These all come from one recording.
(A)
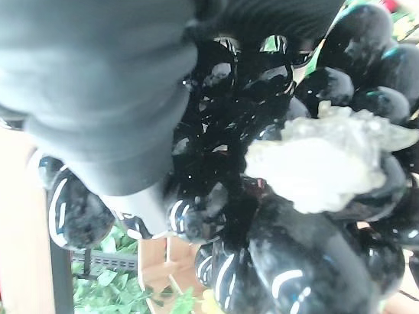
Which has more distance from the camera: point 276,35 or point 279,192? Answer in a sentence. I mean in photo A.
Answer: Of point 279,192 and point 276,35, the more remote from the camera is point 276,35.
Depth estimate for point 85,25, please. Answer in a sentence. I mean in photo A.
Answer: The depth of point 85,25 is 37mm.
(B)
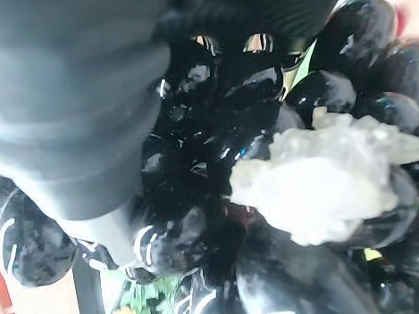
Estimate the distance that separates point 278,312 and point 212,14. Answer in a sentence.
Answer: Point 212,14 lies at a distance from point 278,312 of about 68mm.
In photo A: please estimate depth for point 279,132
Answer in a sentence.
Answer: Point 279,132 lies at roughly 64mm from the camera.
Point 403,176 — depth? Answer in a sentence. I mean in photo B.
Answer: The camera is separated from point 403,176 by 63mm.
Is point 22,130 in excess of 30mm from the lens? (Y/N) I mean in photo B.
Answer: Y
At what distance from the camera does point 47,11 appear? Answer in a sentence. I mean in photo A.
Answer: Point 47,11 sits 34mm from the camera.
